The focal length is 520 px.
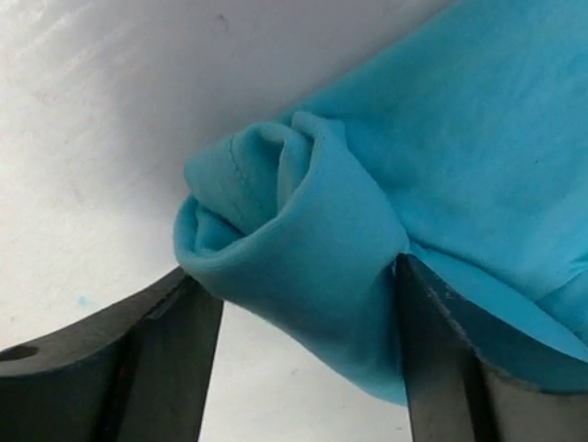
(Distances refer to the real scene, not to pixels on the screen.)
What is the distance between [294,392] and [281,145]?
6.30 inches

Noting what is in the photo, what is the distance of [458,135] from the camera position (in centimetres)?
13.4

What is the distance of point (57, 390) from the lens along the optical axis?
0.208 feet

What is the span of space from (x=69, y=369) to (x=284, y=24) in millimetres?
82

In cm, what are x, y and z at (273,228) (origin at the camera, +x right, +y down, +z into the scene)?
(-0.4, 0.1, 11.2)

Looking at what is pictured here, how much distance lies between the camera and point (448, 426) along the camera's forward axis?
0.08 meters

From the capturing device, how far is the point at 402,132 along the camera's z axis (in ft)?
0.44

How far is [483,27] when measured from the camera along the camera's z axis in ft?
0.37

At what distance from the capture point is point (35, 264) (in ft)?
0.53

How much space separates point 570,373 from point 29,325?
170 mm

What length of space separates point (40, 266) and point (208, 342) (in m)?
0.06

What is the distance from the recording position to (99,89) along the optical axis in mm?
121

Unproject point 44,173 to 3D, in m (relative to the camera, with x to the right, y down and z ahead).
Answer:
(-0.063, -0.012, 0.137)

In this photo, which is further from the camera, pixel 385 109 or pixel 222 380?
pixel 222 380

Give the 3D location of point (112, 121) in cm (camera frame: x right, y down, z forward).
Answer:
(-4.4, -2.4, 12.8)

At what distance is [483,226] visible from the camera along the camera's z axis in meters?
0.16

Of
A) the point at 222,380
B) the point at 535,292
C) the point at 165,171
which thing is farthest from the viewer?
the point at 222,380

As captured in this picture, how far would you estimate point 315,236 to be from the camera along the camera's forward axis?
118 mm

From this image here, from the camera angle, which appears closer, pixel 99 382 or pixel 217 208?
pixel 99 382

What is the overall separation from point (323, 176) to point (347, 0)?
1.54 inches

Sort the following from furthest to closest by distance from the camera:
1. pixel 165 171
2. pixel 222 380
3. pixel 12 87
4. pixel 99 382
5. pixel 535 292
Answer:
1. pixel 222 380
2. pixel 535 292
3. pixel 165 171
4. pixel 12 87
5. pixel 99 382

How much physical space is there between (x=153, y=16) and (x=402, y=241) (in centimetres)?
8.5

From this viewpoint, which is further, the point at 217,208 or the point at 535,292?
the point at 535,292
